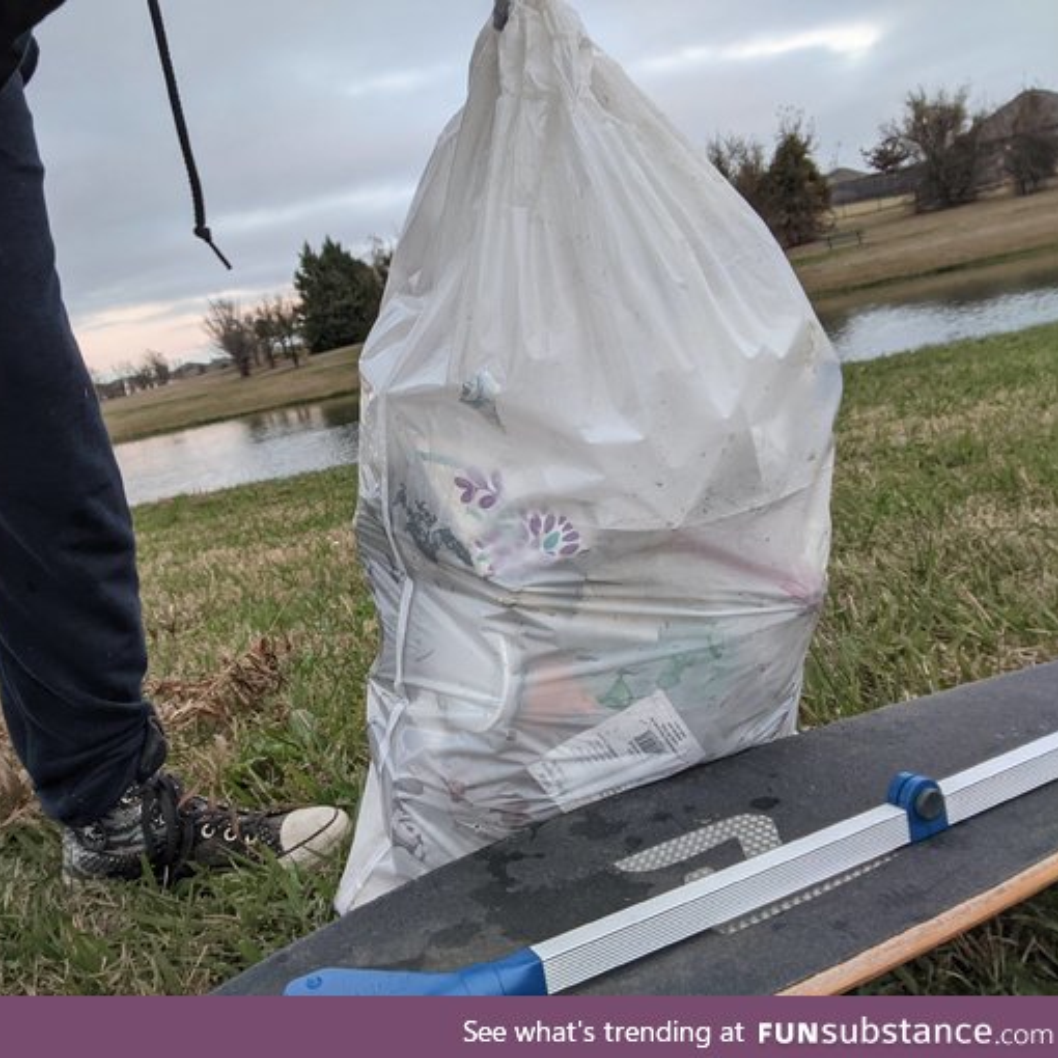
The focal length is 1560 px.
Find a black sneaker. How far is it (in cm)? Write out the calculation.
Position in the image: (193, 837)
Edge pixels: (63, 843), (349, 828)
Size in pixels = sqrt((349 - 63)^2 + (843 - 828)^2) = 286 px
True size ≈ 27.0 cm
Depth = focal length * true size / size in pixels = 1560 * 27.0 / 286 = 147.3 cm
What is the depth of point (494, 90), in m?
1.421
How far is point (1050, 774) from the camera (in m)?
1.394
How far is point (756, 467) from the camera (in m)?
1.399
